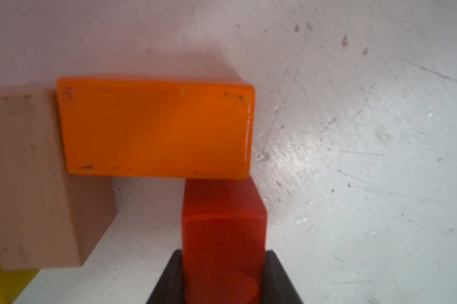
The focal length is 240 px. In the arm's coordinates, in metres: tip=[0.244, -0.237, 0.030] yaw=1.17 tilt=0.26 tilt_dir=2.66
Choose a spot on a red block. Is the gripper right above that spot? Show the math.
Red block: pixel (222, 215)
Where the gripper would land: (220, 263)
Offset right in the image ≈ 0.001 m
Offset up in the image ≈ 0.029 m
Image right, in the arm's axes = (cos(yaw), sin(yaw)) = (cos(1.17), sin(1.17)) = (0.390, 0.921)
Image up, in the arm's axes = (-sin(yaw), cos(yaw)) = (-0.921, 0.390)
Move = offset right * image right + offset up * image up = 0.001 * (0.390, 0.921) + 0.029 * (-0.921, 0.390) = (-0.026, 0.012) m
Goal = tip + move = (0.244, -0.237) + (-0.026, 0.012) = (0.218, -0.225) m
Length of the move = sqrt((-0.026)^2 + 0.012^2) = 0.029 m
Lined up (within 0.02 m)? 0.029 >= 0.02, so no
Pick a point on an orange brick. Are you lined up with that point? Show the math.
Orange brick: pixel (155, 128)
Where the gripper would land: (220, 263)
Offset right in the image ≈ -0.020 m
Offset up in the image ≈ 0.055 m
Image right, in the arm's axes = (cos(yaw), sin(yaw)) = (cos(1.17), sin(1.17)) = (0.390, 0.921)
Image up, in the arm's axes = (-sin(yaw), cos(yaw)) = (-0.921, 0.390)
Move = offset right * image right + offset up * image up = -0.020 * (0.390, 0.921) + 0.055 * (-0.921, 0.390) = (-0.058, 0.003) m
Goal = tip + move = (0.244, -0.237) + (-0.058, 0.003) = (0.186, -0.234) m
Length of the move = sqrt((-0.058)^2 + 0.003^2) = 0.058 m
Lined up (within 0.02 m)? 0.058 >= 0.02, so no
